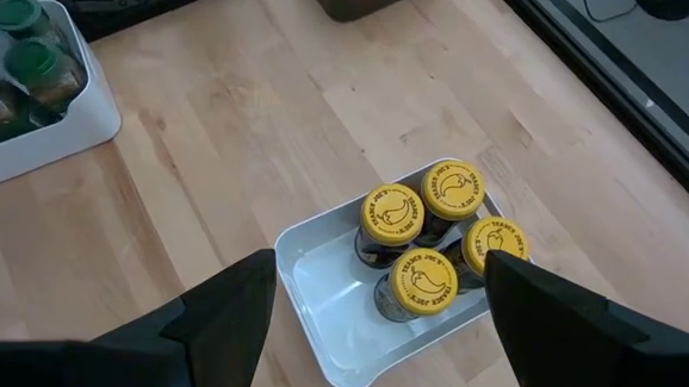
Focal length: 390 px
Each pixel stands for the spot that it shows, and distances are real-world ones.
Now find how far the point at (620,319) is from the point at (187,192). 41.4 centimeters
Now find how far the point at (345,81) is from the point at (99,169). 29.8 centimeters
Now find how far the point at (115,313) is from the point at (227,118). 23.6 centimeters
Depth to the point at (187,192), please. 41.7 centimeters
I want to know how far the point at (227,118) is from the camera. 45.3 centimeters
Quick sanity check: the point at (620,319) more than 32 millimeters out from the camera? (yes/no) yes
